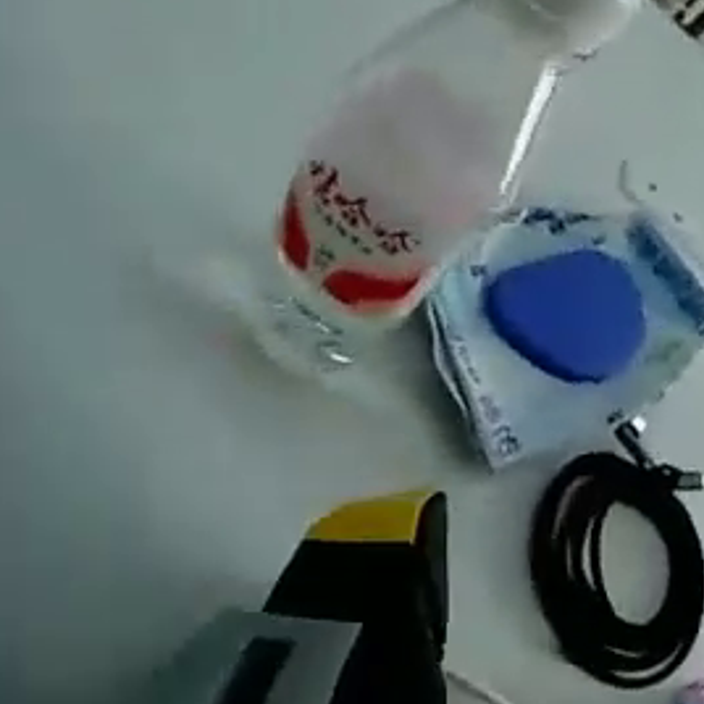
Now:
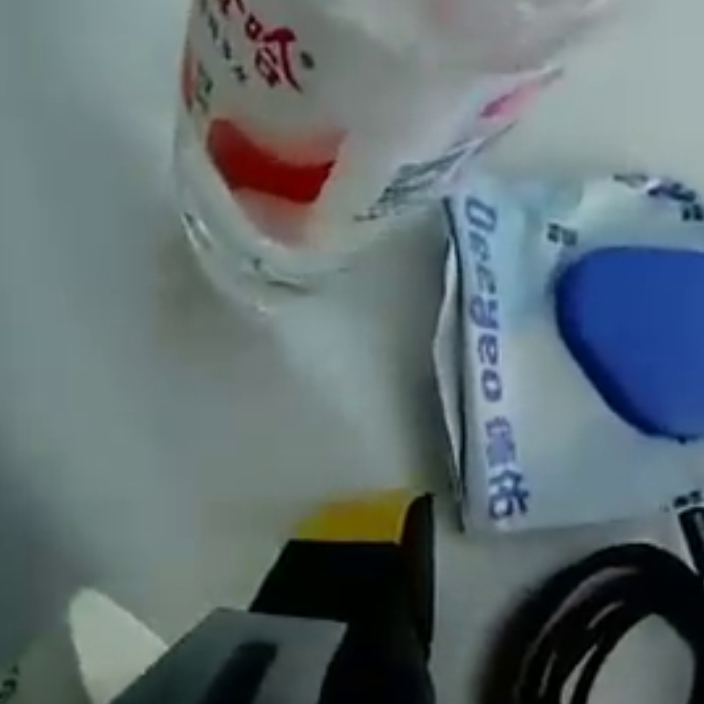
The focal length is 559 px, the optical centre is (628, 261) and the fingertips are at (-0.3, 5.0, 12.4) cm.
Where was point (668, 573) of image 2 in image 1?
[617, 471]
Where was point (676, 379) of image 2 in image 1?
[581, 341]
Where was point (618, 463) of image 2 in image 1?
[559, 404]
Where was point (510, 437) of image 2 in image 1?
[493, 404]
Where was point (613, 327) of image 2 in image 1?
[530, 319]
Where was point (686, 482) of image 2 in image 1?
[608, 406]
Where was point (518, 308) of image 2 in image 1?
[469, 325]
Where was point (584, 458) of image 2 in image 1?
[537, 406]
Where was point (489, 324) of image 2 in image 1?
[458, 339]
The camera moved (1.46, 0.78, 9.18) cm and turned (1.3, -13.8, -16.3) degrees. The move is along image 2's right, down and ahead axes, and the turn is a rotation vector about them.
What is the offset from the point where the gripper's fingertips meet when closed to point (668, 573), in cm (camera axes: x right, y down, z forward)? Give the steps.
Same point in image 1: (617, 471)
Lens distortion: too large to triangulate
Depth ≈ 16.1 cm
Right of the camera ≈ 1.3 cm
Down from the camera ≈ 10.2 cm
From the fingertips = (right, down, depth) - fingertips = (1.3, 10.2, 16.1) - (-0.3, 5.0, 12.4) = (1.6, 5.2, 3.7) cm
Would the fingertips close on that exact spot? no
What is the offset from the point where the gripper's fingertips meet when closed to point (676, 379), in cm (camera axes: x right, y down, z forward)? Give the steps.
Same point in image 1: (581, 341)
Lens distortion: too large to triangulate
Depth ≈ 19.5 cm
Right of the camera = (x - centre x) · depth / focal length = (676 - 628) · 19.5 / 559 = 1.7 cm
Down from the camera = (y - centre y) · depth / focal length = (379 - 261) · 19.5 / 559 = 4.1 cm
From the fingertips = (right, down, depth) - fingertips = (1.7, 4.1, 19.5) - (-0.3, 5.0, 12.4) = (2.0, -0.9, 7.1) cm
Would the fingertips close on that exact spot? no
